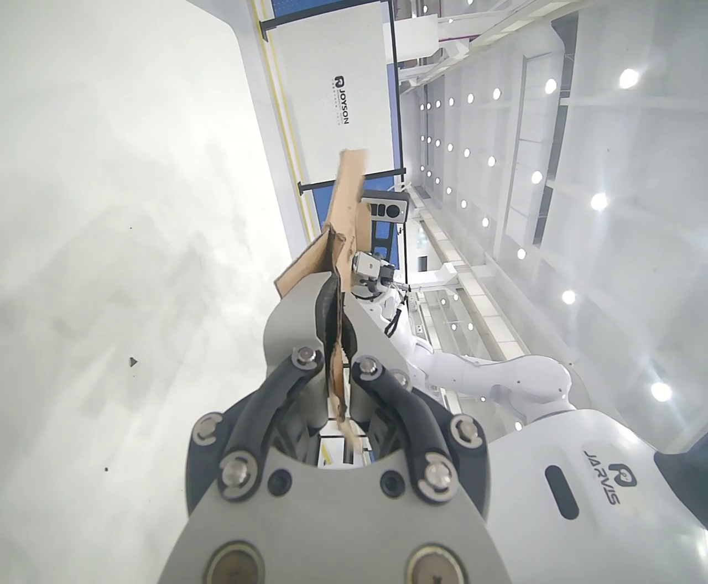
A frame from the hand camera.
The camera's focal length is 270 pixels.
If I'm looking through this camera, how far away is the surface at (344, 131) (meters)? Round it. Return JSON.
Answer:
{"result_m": 2.62}
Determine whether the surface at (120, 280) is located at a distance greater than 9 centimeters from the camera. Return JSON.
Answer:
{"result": true}
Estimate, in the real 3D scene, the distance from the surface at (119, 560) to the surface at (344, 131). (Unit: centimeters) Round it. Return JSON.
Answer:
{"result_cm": 308}
